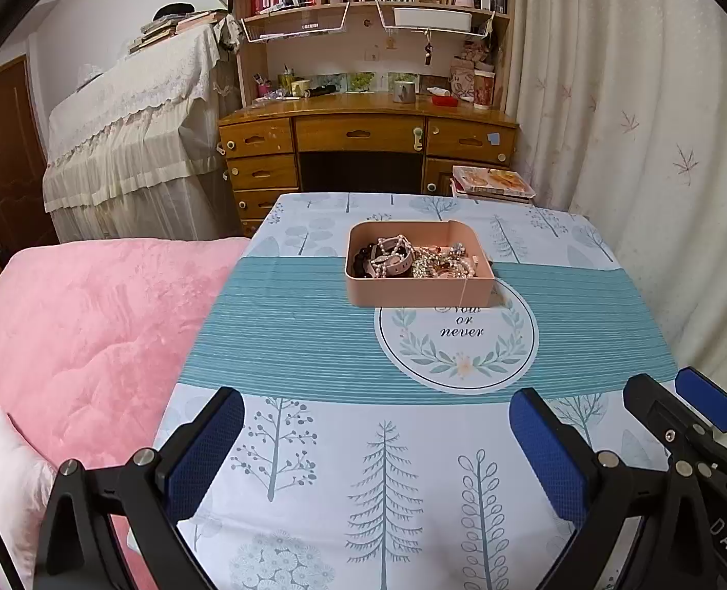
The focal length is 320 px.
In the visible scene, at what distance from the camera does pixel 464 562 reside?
0.589 feet

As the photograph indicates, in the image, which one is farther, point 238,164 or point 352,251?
point 238,164

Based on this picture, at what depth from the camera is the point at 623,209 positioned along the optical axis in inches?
18.58

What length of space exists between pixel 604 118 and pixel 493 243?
0.456 m

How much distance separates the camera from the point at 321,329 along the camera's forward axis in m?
0.369

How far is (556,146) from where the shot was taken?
2.598ft

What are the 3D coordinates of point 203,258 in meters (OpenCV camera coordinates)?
(-0.386, -0.089, 0.693)

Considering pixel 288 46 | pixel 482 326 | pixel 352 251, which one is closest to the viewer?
pixel 482 326

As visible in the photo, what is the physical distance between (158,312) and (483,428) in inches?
25.12

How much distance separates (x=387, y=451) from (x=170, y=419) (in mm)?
236

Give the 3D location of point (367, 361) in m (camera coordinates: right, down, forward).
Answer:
(0.004, 0.071, 0.334)

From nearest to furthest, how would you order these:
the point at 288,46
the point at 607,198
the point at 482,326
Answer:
the point at 482,326 → the point at 607,198 → the point at 288,46

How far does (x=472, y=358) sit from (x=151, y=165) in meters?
1.485

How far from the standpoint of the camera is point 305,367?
1.086 feet

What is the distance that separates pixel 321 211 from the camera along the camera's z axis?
56.8cm

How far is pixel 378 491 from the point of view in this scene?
0.770 ft

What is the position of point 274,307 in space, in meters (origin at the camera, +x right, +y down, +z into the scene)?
(-0.115, 0.016, 0.398)

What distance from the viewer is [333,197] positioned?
0.605m

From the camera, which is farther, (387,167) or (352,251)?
(387,167)

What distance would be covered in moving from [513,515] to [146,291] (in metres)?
0.791

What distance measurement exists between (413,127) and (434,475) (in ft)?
3.626

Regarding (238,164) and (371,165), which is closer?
(238,164)

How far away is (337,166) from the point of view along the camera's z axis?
1452mm
